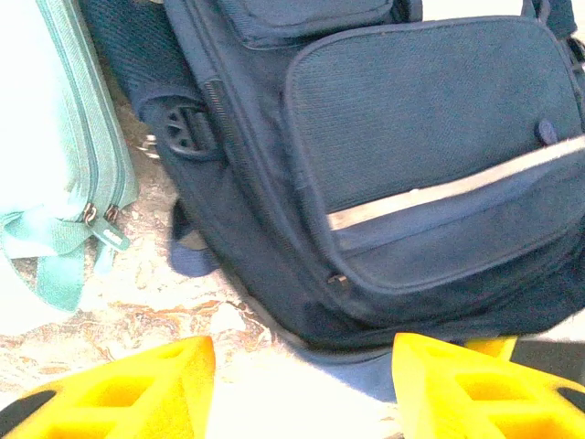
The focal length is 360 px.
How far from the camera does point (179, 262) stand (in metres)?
0.218

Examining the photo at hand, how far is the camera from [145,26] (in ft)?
0.651

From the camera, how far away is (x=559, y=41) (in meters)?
0.301

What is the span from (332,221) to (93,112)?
0.451ft

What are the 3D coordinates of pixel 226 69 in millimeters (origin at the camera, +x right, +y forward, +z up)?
(-40, 200, 84)

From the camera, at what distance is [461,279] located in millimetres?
218

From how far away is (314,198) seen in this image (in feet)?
0.627

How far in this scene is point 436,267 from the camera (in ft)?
0.694

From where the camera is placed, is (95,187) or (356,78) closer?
(95,187)

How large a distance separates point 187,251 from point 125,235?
0.125 ft

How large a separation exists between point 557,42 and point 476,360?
0.329 meters

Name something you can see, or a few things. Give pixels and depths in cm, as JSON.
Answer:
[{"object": "bag", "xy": [411, 165], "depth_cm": 22.6}, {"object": "teal zip pouch", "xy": [55, 155], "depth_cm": 15.9}]

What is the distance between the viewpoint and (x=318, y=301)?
0.199 meters

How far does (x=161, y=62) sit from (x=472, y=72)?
0.209 meters

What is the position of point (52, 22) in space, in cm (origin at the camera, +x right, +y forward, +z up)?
(-12.2, 17.6, 9.8)

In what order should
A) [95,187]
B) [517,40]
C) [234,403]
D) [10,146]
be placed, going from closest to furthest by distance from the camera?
[10,146]
[95,187]
[234,403]
[517,40]

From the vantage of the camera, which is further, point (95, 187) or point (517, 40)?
point (517, 40)

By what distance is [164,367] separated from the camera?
0.237ft
